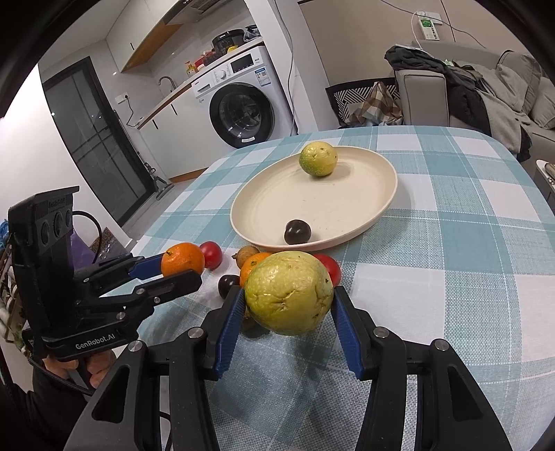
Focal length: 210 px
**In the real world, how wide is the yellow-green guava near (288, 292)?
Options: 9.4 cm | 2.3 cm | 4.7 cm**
4.7 cm

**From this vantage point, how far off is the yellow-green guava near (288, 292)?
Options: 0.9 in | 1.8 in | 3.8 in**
3.8 in

